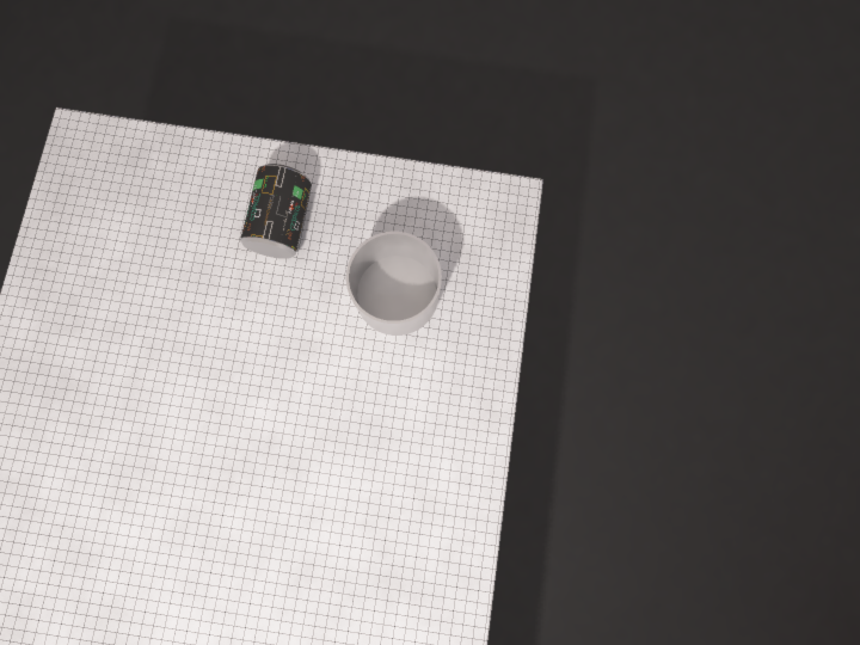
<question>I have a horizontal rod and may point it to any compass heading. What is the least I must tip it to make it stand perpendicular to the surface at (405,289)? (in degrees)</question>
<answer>90</answer>
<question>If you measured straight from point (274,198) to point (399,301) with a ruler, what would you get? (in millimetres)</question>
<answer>213</answer>
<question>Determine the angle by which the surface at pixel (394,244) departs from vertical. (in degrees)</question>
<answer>1</answer>
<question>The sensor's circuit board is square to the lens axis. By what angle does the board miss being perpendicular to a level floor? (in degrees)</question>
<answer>79</answer>
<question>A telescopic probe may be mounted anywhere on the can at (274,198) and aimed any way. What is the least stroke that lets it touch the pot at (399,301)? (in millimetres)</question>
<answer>86</answer>
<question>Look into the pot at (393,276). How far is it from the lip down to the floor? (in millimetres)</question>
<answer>89</answer>
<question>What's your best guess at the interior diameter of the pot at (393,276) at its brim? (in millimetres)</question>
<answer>111</answer>
